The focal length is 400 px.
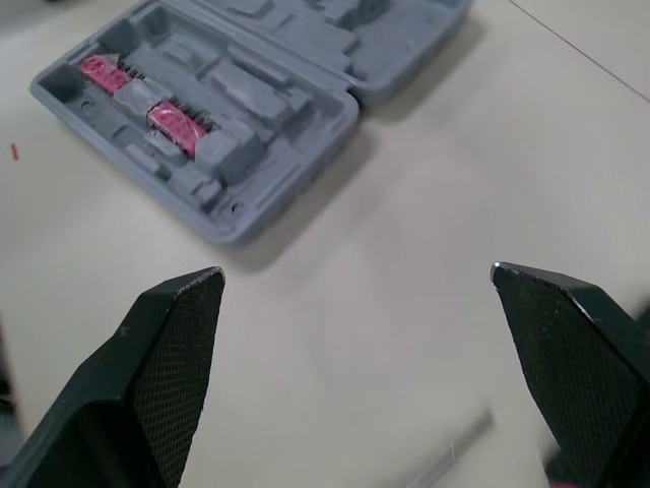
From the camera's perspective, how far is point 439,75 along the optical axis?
259 millimetres

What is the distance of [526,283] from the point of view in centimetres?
8.6

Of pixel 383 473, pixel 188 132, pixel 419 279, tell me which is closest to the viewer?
pixel 383 473

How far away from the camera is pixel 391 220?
21.6 centimetres

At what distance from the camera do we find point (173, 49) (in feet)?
0.929

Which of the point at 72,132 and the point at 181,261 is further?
the point at 72,132

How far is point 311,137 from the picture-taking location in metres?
0.240

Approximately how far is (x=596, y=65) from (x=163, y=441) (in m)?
0.312

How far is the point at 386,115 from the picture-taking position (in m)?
0.248

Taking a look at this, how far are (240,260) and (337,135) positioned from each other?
0.290 ft

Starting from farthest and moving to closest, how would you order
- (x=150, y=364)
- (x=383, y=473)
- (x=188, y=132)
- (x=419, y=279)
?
(x=188, y=132) → (x=419, y=279) → (x=383, y=473) → (x=150, y=364)

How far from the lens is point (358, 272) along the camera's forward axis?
20.5 cm

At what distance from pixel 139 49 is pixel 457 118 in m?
0.231

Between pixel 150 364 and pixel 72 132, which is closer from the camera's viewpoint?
pixel 150 364

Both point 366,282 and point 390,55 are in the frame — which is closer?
point 366,282

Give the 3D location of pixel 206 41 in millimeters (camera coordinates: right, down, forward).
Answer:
(-85, -144, 283)

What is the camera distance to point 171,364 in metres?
0.068

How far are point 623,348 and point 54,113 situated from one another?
0.310 meters

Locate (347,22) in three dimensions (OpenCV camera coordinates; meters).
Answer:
(0.015, -0.157, 0.284)

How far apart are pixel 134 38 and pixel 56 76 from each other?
6.2cm

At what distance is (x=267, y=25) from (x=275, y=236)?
175 mm

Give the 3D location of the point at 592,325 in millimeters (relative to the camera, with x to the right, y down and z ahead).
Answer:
(44, 14, 65)

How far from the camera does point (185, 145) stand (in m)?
0.237
